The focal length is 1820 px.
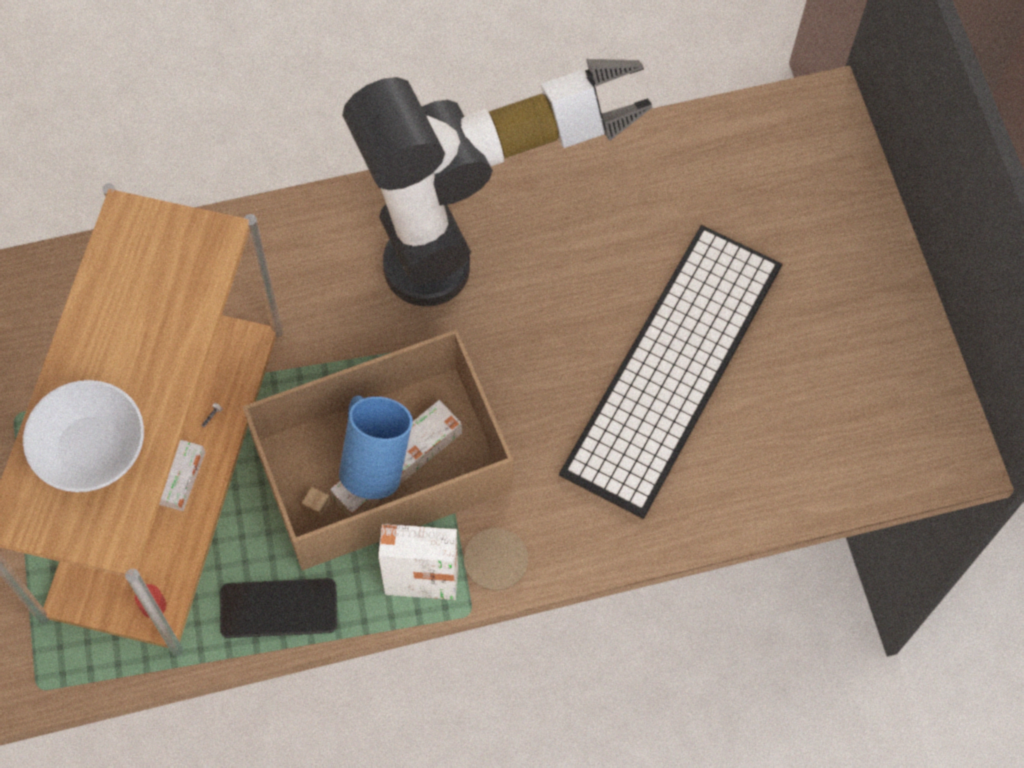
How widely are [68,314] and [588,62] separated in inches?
28.90

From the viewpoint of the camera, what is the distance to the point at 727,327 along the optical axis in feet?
8.338

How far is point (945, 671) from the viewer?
325.0 cm

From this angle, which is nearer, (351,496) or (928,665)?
(351,496)

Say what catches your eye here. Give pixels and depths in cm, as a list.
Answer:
- phone (278,608): 238.1 cm
- mug (374,447): 230.8 cm

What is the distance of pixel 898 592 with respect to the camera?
309.9cm

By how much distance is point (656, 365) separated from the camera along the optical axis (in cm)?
251.7

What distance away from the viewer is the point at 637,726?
3.203 metres

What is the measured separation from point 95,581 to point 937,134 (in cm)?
126.9

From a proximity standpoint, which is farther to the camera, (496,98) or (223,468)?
(496,98)

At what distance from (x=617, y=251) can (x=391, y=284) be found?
32.8 cm

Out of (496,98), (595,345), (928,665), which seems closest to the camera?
(595,345)

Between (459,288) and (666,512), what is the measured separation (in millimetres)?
430

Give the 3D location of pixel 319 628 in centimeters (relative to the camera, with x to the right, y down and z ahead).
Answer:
(-25.1, 31.9, 237.1)

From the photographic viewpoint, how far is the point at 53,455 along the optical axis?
6.910ft

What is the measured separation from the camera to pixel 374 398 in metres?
2.356

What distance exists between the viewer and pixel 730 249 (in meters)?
2.589

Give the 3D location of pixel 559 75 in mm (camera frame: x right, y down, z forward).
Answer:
(97, -631, 3724)
